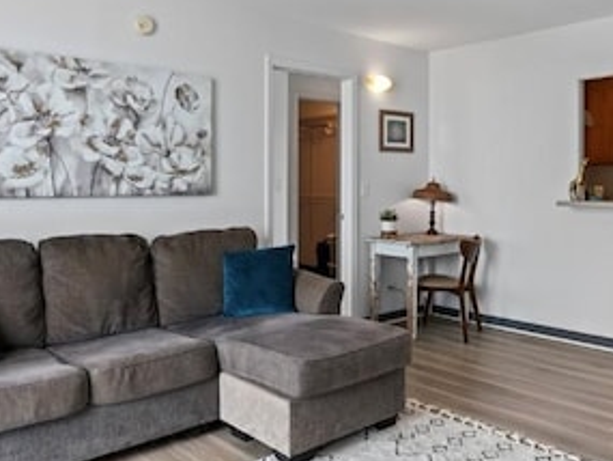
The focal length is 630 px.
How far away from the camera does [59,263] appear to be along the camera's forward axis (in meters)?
3.38

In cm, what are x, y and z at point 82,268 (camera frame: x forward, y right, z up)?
(342, -115, -18)

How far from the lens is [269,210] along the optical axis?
4.51m

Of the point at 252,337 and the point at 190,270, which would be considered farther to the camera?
the point at 190,270

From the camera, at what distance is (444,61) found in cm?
561

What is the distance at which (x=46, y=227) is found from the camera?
11.8ft

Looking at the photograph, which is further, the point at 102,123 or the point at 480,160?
the point at 480,160

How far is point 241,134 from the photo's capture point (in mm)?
4345

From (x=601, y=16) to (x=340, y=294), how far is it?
283cm

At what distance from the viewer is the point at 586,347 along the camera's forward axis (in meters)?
4.63

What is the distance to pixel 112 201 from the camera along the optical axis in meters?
3.81

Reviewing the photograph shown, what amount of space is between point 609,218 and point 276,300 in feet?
8.45

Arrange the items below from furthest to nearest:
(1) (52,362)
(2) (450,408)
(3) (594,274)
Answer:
(3) (594,274), (2) (450,408), (1) (52,362)

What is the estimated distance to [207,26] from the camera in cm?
414

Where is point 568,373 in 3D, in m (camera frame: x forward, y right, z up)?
(4.02, 1.71, -0.92)

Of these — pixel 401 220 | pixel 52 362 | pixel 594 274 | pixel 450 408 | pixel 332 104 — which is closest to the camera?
pixel 52 362

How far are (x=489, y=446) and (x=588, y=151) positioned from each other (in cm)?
320

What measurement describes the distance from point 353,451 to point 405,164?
3186 millimetres

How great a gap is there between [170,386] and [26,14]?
2.13m

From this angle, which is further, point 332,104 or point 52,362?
point 332,104

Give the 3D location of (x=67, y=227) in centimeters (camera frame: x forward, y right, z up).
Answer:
(366, -133, 3)

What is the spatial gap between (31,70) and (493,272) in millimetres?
3834

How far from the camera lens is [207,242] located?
3932 mm
